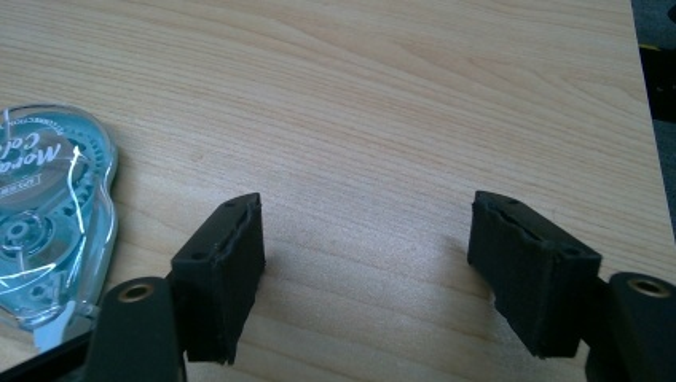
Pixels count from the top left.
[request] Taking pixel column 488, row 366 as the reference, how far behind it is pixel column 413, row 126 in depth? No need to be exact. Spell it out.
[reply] four centimetres
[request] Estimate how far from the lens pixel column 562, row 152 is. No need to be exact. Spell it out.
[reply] thirteen centimetres
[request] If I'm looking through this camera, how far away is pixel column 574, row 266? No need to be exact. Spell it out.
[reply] six centimetres
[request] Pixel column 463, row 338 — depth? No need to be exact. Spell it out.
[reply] ten centimetres
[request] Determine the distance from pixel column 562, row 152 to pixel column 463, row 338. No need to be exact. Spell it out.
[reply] eight centimetres
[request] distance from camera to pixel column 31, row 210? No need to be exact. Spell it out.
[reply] ten centimetres
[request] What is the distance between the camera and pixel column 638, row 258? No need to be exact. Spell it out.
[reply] eleven centimetres
